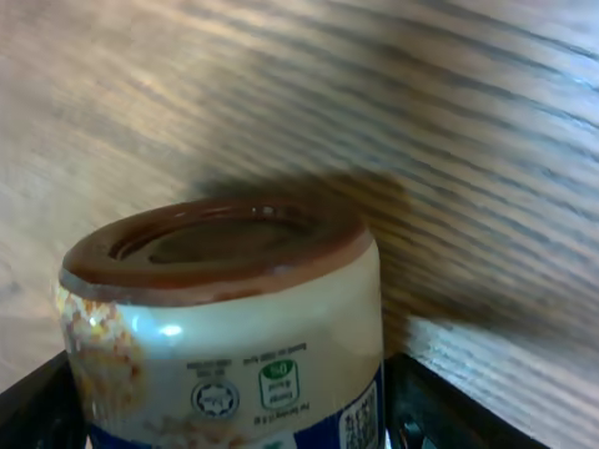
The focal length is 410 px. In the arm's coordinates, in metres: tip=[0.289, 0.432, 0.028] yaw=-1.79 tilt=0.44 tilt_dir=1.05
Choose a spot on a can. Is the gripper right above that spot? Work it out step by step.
Can: pixel (225, 326)
Where the gripper would land: (293, 305)
Offset right in the image ~ 0.008 m (as if seen from straight overhead; perspective puts the point's pixel left of the landing spot)
Offset up in the image ~ 0.028 m (as if seen from straight overhead; perspective puts the point's pixel below the landing spot)
Image right, in the arm's axes = (cos(yaw), sin(yaw)) = (cos(-1.79), sin(-1.79)) = (-0.217, -0.976)
Image up, in the arm's axes = (-sin(yaw), cos(yaw)) = (0.976, -0.217)
Move = offset right * image right + offset up * image up = 0.008 * (-0.217, -0.976) + 0.028 * (0.976, -0.217) = (0.026, -0.014) m
New position = tip + move = (0.289, 0.432) + (0.026, -0.014) = (0.315, 0.418) m
Distance to move = sqrt(0.026**2 + (-0.014)**2) = 0.030 m
Lined up (within 0.02 m)? 0.030 >= 0.02, so no
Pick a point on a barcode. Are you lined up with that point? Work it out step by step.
Barcode: pixel (362, 412)
Where the gripper would land: (293, 305)
Offset right in the image ~ 0.028 m
Offset up in the image ~ 0.006 m (as if seen from straight overhead; perspective puts the point's pixel below the landing spot)
Image right, in the arm's axes = (cos(yaw), sin(yaw)) = (cos(-1.79), sin(-1.79)) = (-0.217, -0.976)
Image up, in the arm's axes = (-sin(yaw), cos(yaw)) = (0.976, -0.217)
Move = offset right * image right + offset up * image up = 0.028 * (-0.217, -0.976) + 0.006 * (0.976, -0.217) = (0.000, -0.029) m
New position = tip + move = (0.289, 0.432) + (0.000, -0.029) = (0.289, 0.403) m
Distance to move = sqrt(0.000**2 + (-0.029)**2) = 0.029 m
Lined up (within 0.02 m)? 0.029 >= 0.02, so no
